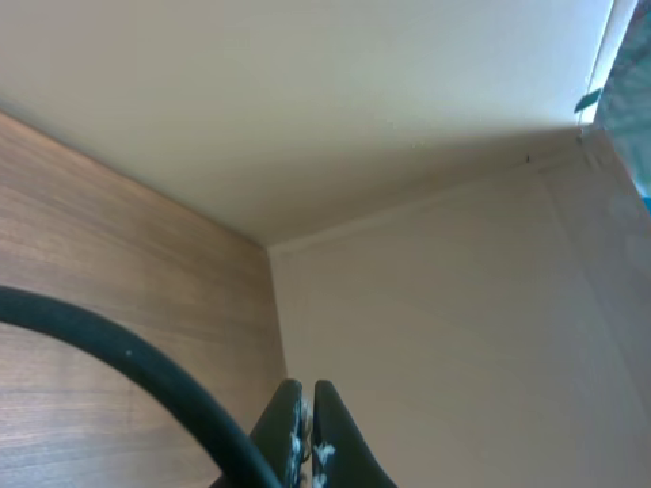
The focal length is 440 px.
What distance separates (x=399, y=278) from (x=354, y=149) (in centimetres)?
31.8

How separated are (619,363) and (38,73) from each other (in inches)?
38.14

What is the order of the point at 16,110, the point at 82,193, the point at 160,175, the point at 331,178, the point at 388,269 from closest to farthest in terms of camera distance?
the point at 16,110 < the point at 82,193 < the point at 160,175 < the point at 331,178 < the point at 388,269

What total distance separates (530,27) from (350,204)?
18.49 inches

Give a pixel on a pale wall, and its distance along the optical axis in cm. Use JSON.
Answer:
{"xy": [421, 271], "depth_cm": 93.6}

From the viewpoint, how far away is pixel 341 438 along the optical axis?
0.066 metres

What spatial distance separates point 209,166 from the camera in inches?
28.63

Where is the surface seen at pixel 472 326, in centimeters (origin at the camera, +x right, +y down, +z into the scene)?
(28.9, 16.2, 87.3)

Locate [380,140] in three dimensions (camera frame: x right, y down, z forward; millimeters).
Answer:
(93, -177, 757)

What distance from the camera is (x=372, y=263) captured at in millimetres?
980

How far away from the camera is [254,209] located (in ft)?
2.943

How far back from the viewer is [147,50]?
1.625 feet

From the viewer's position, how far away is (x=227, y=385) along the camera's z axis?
30.57 inches

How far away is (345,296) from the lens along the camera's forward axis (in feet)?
3.236

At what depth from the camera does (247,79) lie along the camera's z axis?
1.865 ft

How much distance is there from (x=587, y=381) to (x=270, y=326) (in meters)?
0.623

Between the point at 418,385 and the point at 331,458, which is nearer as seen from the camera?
the point at 331,458

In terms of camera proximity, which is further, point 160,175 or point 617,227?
point 617,227
